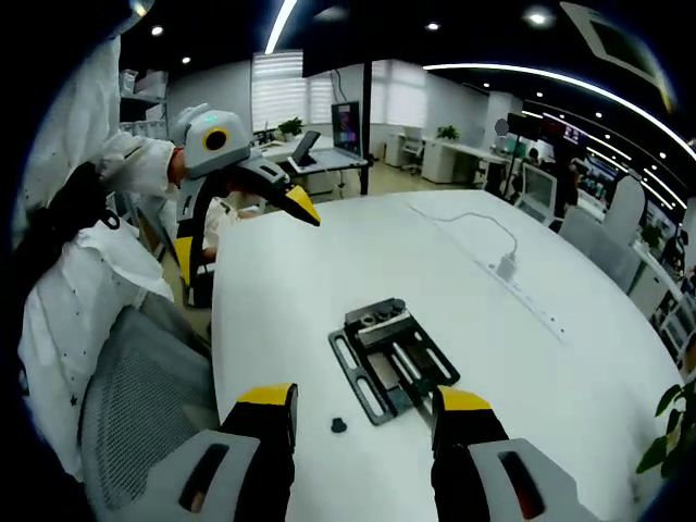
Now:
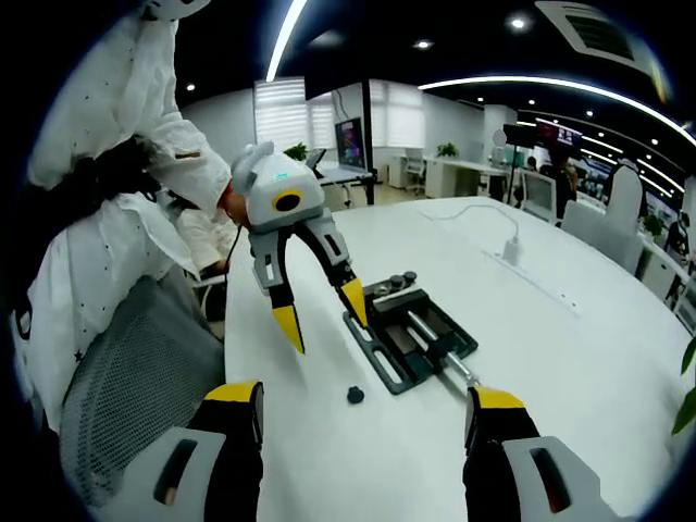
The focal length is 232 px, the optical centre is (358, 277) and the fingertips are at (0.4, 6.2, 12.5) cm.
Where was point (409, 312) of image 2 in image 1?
[394, 344]
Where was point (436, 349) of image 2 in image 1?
[418, 389]
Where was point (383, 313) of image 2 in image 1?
[368, 346]
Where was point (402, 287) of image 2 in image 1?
[389, 316]
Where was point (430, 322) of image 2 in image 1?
[414, 356]
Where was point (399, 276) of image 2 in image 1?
[386, 304]
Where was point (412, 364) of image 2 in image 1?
[394, 399]
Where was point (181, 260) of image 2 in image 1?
[151, 284]
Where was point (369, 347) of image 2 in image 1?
[353, 375]
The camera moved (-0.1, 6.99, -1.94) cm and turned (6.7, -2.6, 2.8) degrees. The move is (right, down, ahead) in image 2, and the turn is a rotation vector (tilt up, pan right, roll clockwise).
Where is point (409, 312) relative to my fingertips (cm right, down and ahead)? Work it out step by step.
Match in image 1: (394, 344)
Lens distortion: small
Corrected for the turn = (394, 344) rotated by (-6.7, 2.6, -2.8) degrees = (411, 373)
Disparity in y = 373 - 312 = 61 px
Pixels from centre = 373 - 277 = 96 px
Depth = (focal length * move down - pixels from centre * move ahead) / disparity = (232 * 6.99 - 96 * (-1.94)) / 61 = (1621.68 - (-186.24)) / 61 = 1807.92 / 61 = 29.6 cm
Right of the camera ~ 6.7 cm
Down from the camera ~ 4.6 cm
Offset = (right, down, depth) - fingertips = (6.7, 4.6, 29.6) - (0.4, 6.2, 12.5) = (6.3, -1.6, 17.1) cm
Between the fingers? no
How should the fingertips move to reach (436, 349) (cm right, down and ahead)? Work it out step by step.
Match in image 1: (418, 389)
Lens distortion: too large to triangulate
Estimated depth ~ 23.0 cm
Right of the camera ~ 8.4 cm
Down from the camera ~ 7.7 cm
Offset = (right, down, depth) - fingertips = (8.4, 7.7, 23.0) - (0.4, 6.2, 12.5) = (8.0, 1.5, 10.5) cm
Between the fingers? no
